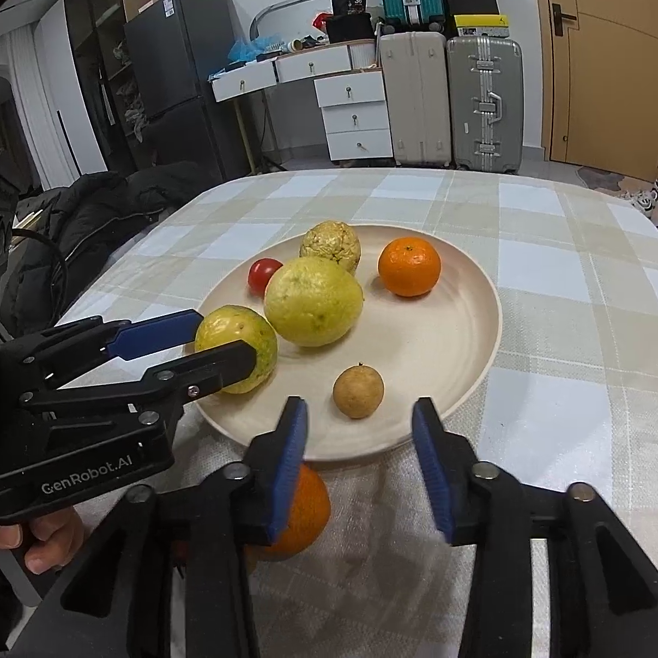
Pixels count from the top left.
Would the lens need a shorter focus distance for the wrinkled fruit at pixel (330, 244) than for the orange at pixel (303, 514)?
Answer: no
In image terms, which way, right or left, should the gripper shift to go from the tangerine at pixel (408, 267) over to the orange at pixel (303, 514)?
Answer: left
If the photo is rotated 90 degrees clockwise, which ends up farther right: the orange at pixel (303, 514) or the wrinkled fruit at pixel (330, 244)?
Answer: the wrinkled fruit
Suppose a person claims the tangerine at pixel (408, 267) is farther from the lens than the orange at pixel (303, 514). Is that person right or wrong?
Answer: right
